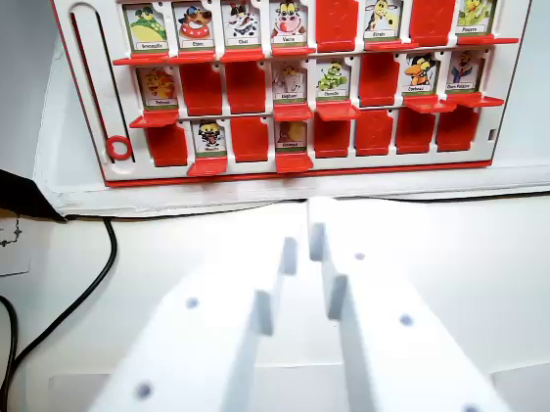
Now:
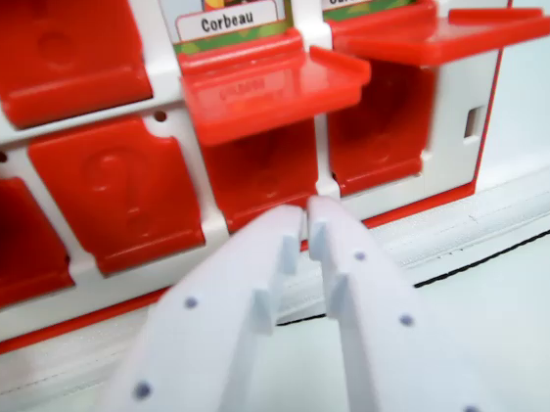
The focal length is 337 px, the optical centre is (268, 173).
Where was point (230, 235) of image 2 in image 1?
[395, 154]
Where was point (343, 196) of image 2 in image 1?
[437, 151]
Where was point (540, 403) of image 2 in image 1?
[508, 261]
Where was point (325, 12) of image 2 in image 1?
[446, 90]
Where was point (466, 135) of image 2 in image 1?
[489, 139]
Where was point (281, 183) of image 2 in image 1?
[417, 140]
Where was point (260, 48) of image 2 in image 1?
[424, 97]
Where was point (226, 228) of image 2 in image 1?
[395, 151]
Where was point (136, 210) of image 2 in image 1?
[373, 137]
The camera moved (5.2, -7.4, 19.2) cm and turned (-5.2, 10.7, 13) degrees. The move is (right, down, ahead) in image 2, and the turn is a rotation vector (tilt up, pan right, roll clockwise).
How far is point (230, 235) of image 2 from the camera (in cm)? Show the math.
Match in image 1: (395, 154)
Lens distortion: small
Without the rotation = (395, 154) rotated by (5.2, -10.7, -13) degrees = (318, 105)
Shift in y = 105 - 235 = -130 px
Pixels from centre = 105 - 173 = -68 px
Depth = (focal length * move down - pixels from centre * move ahead) / shift = (337 * (-7.4) - (-68) * 19.2) / (-130) = (-2493.8 - (-1305.6)) / (-130) = -1188.2 / (-130) = 9.1 cm
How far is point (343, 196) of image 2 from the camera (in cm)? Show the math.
Match in image 1: (437, 151)
Lens distortion: small
Without the rotation = (437, 151) rotated by (5.2, -10.7, -13) degrees = (355, 94)
Shift in y = 94 - 196 = -102 px
Pixels from centre = 94 - 173 = -79 px
Depth = (focal length * move down - pixels from centre * move ahead) / shift = (337 * (-7.4) - (-79) * 19.2) / (-102) = (-2493.8 - (-1516.8)) / (-102) = -977 / (-102) = 9.6 cm
